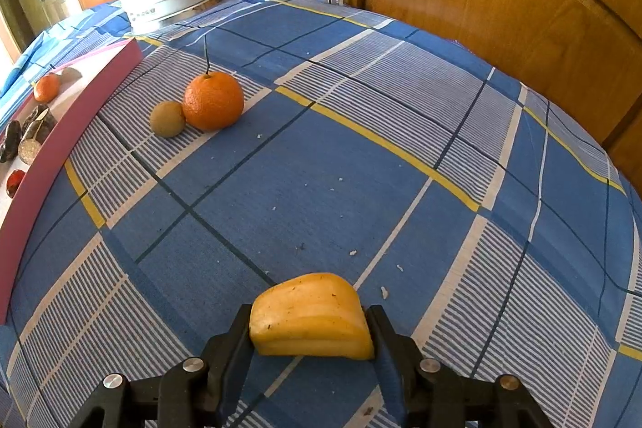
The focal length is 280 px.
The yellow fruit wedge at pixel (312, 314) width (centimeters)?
Somewhere near 4.2 centimeters.

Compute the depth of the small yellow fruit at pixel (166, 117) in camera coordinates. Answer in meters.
0.152 meters.

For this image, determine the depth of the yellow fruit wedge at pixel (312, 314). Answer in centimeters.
That's 9.3 centimeters.

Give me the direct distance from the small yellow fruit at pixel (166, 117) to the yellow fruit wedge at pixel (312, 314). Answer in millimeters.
I'd say 152 millimeters.

